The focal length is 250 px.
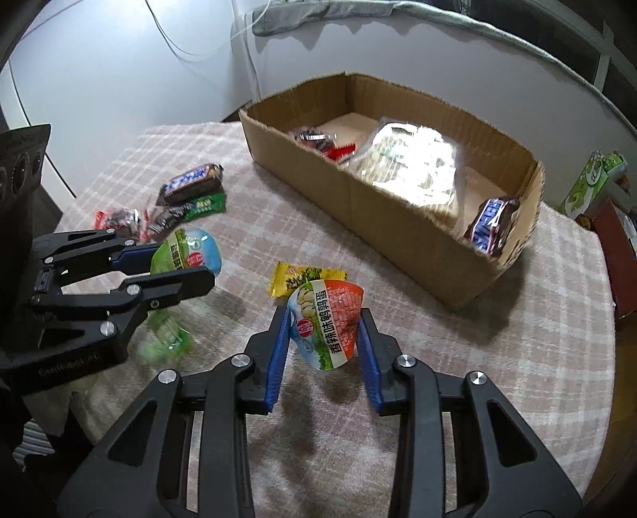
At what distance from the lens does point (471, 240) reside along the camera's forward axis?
0.154 metres

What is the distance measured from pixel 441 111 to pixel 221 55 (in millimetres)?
641

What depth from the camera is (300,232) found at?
195 mm

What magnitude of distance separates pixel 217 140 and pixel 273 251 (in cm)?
21.5

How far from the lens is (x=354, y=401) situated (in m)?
0.122

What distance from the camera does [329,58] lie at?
0.510m

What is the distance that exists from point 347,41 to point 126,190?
0.599 m

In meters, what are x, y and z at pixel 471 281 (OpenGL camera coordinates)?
(0.083, -0.016, -0.116)

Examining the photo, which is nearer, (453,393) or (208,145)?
(453,393)

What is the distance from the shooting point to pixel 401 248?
0.488 ft

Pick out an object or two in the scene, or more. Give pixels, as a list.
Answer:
- clear bag (414,167)

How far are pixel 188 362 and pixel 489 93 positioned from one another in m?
0.745

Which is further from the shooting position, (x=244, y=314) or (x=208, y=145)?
(x=208, y=145)

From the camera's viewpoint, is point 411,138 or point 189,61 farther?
point 189,61

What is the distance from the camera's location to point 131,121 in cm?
35.2

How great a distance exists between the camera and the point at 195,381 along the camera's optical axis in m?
0.068

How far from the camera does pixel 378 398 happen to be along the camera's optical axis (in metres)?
0.067

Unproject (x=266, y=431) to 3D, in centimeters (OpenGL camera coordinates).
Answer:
(-3.1, -10.5, -11.3)
